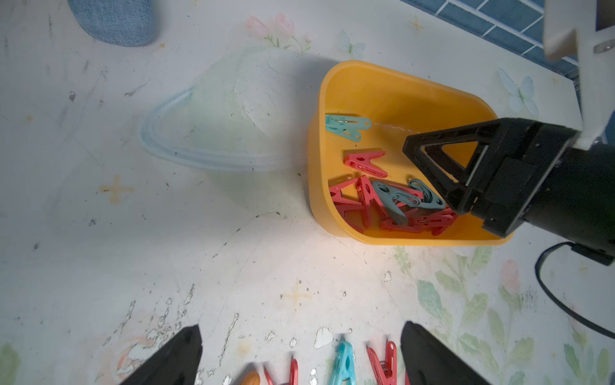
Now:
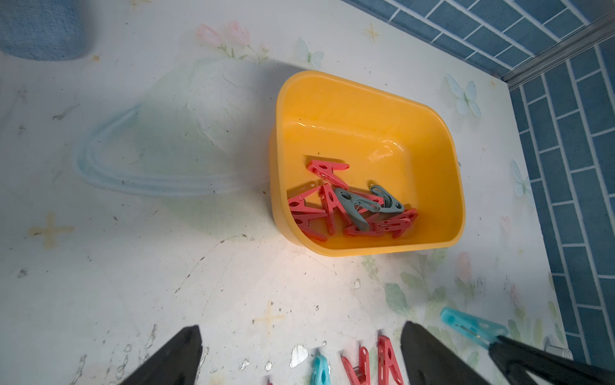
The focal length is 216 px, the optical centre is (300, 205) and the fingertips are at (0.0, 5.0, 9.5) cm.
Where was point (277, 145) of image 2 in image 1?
[319, 132]
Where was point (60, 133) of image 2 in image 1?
[129, 108]
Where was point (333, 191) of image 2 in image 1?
[370, 183]
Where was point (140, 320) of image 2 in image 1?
[181, 278]
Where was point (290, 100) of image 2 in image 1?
[332, 89]
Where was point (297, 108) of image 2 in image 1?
[338, 96]
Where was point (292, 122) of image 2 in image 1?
[332, 110]
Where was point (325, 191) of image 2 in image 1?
[362, 183]
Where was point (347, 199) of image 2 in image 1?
[385, 192]
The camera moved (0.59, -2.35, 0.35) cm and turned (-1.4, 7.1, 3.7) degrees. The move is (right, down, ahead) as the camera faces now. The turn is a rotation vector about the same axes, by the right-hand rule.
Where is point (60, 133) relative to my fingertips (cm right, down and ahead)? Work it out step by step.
Match in image 1: (129, 108)
Lens distortion: small, but non-square pixels can throw off triangulation
Estimated depth ≈ 17.1 cm
Right of the camera ≈ -19.1 cm
Down from the camera ≈ -5.4 cm
From the fingertips = (right, down, depth) - fingertips = (-19.1, -5.4, 17.1) - (0.0, 5.0, 9.5) = (-19.1, -10.4, 7.6) cm
Is that point where the fingertips would close? no
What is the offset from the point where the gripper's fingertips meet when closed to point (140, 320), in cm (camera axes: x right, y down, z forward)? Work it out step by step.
Match in image 1: (181, 278)
Lens distortion: small
Without the rotation = (181, 278) rotated by (1.4, -7.1, -3.7) degrees = (150, 287)
Disparity in y = 287 - 320 = -33 px
Pixels from centre = 287 - 205 = 82 px
Depth = (focal length * move down - pixels from centre * move ahead) / disparity = (216 * (-2.35) - 82 * 0.35) / (-33) = (-507.6 - 28.7) / (-33) = -536.3 / (-33) = 16.3 cm
Right of the camera ≈ -12.2 cm
Down from the camera ≈ 8.1 cm
From the fingertips = (right, down, depth) - fingertips = (-12.2, 8.1, 16.3) - (0.0, 5.0, 9.5) = (-12.2, 3.1, 6.8) cm
Is that point where the fingertips would close? no
